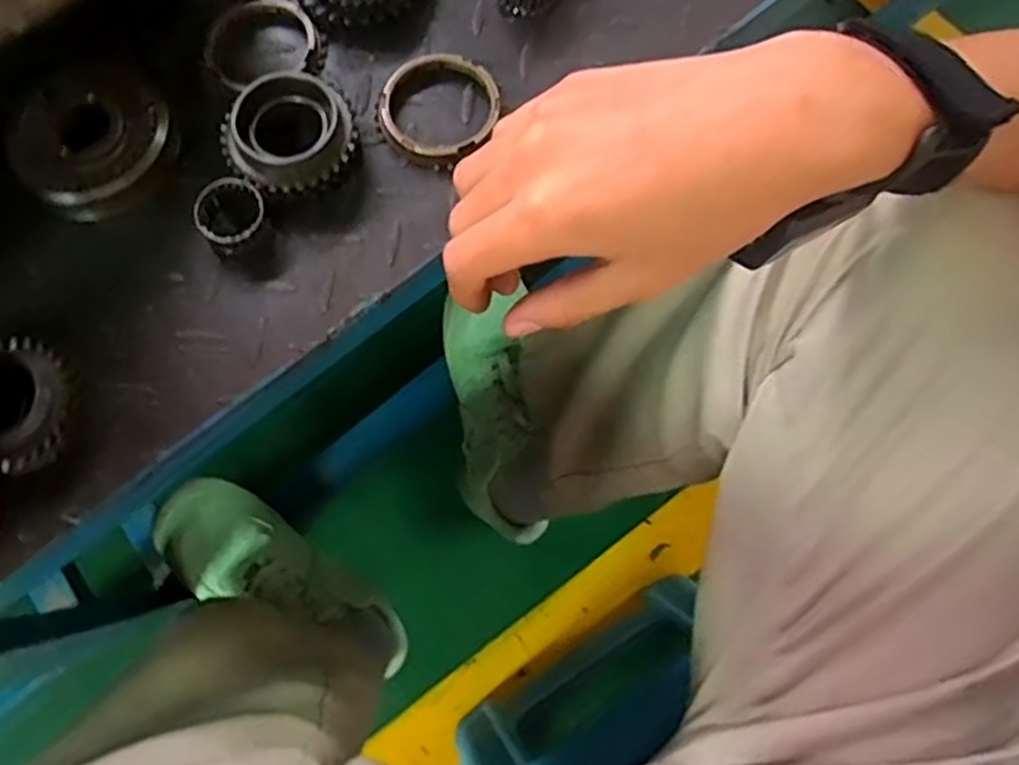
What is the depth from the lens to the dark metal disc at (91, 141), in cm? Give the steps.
Edges: (151, 82), (36, 197)
Real size parallel to the image plane ≈ 8.3 cm
Size in the image = √((151 − 36)² + (197 − 82)²) = 163 px
Focal length ≈ 730 px
Depth = focal length × real size ÷ size in the image = 730 × 8.3 ÷ 163 = 37.2 cm
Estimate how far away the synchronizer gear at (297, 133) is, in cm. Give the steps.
Edges: (220, 137), (358, 137)
Real size parallel to the image plane ≈ 6.8 cm
Size in the image = 358 − 220 = 138 px
Depth = focal length × real size ÷ size in the image = 730 × 6.8 ÷ 138 = 36.0 cm
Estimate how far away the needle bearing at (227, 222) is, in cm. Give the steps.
Edges: (206, 185), (255, 249)
Real size parallel to the image plane ≈ 3.9 cm
Size in the image = √((255 − 206)² + (249 − 185)²) = 81 px
Depth = focal length × real size ÷ size in the image = 730 × 3.9 ÷ 81 = 35.1 cm
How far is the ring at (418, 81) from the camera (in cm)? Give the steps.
Edges: (376, 111), (502, 111)
Real size parallel to the image plane ≈ 6.5 cm
Size in the image = 502 − 376 = 126 px
Depth = focal length × real size ÷ size in the image = 730 × 6.5 ÷ 126 = 37.7 cm
